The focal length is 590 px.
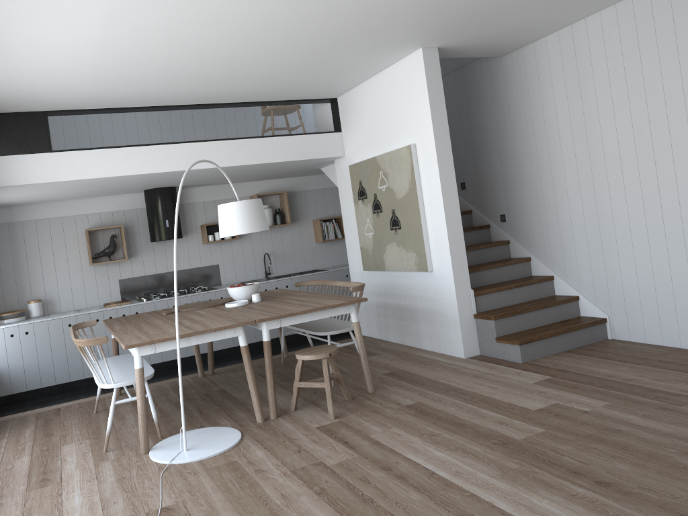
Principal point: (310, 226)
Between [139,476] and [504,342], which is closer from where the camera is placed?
[139,476]

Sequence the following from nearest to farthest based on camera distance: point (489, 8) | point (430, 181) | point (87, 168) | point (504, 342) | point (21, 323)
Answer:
1. point (489, 8)
2. point (504, 342)
3. point (430, 181)
4. point (87, 168)
5. point (21, 323)

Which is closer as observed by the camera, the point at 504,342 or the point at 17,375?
the point at 504,342

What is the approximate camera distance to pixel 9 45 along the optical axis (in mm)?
3963

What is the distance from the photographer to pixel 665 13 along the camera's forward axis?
4.53 meters

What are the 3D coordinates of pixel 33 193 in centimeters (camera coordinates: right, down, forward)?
(-300, -35, 646)

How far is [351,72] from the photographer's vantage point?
5912 mm

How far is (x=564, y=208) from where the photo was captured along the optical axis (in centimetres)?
564

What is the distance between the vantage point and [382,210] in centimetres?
625

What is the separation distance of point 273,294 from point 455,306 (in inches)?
70.4

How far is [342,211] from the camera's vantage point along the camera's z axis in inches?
286

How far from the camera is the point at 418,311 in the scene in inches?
235

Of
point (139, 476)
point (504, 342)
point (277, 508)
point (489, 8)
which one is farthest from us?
point (504, 342)

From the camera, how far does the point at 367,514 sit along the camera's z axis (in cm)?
276

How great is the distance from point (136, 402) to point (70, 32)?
327cm

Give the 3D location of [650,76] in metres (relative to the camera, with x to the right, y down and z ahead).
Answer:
(2.69, -1.18, 4.70)

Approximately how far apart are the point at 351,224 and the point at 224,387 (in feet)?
8.26

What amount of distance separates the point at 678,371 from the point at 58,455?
4.43 m

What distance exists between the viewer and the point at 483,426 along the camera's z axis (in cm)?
366

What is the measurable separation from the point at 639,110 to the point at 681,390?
2260 mm

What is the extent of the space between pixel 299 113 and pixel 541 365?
149 inches

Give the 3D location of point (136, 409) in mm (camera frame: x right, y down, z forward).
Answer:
(-1515, 1604, 5196)
